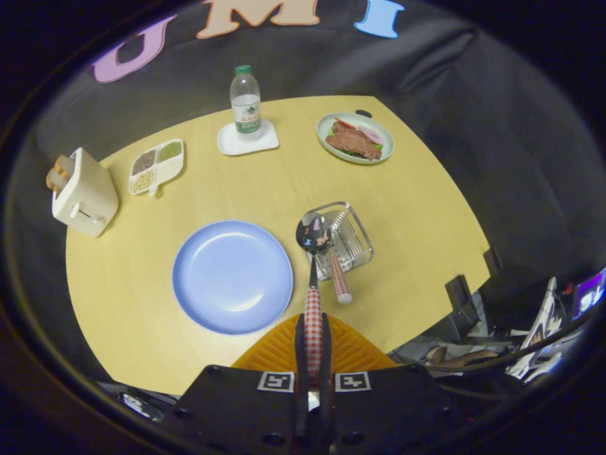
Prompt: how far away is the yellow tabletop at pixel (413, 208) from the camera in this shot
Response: 17.4 in

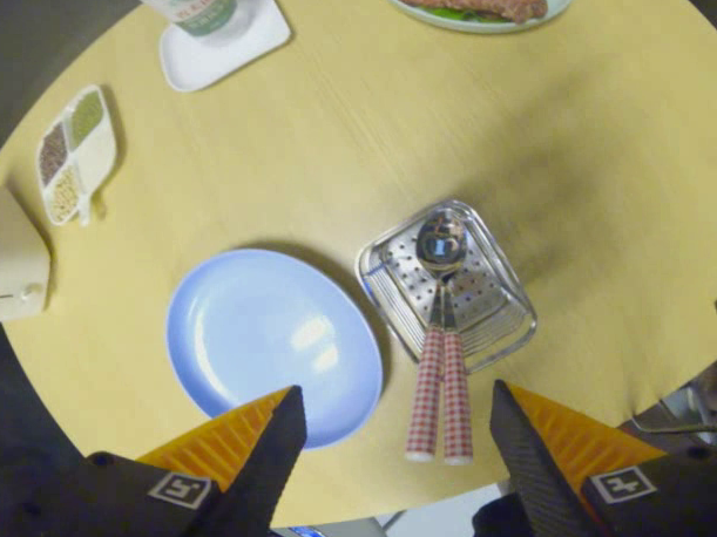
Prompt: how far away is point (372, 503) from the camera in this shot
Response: 13.6 in

